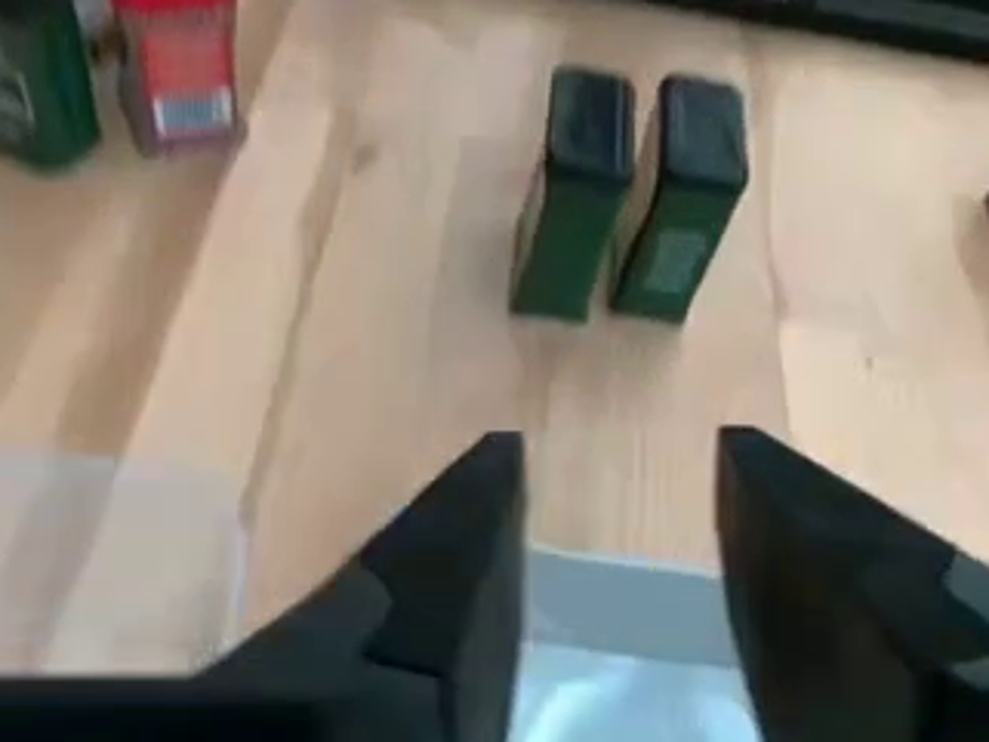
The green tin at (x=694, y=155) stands 3.2 inches high.
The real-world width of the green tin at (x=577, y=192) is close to 1.3 inches.
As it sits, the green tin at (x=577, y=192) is 3.3 inches tall.
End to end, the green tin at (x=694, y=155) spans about 3.7 inches.
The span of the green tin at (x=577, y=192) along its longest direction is 3.6 inches.
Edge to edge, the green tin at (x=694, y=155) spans 1.3 inches.
